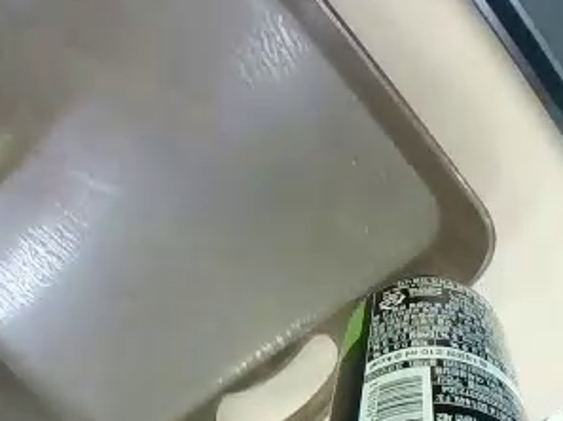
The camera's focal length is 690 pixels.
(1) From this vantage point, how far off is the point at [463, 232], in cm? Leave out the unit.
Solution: 30.7
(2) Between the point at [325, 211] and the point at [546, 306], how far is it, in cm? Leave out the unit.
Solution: 12.2
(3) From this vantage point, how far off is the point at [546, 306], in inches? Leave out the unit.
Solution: 12.8
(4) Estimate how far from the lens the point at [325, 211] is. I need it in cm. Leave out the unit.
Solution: 32.1
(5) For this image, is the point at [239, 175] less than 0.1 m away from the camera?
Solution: no
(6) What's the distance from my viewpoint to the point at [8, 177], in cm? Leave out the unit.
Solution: 33.4
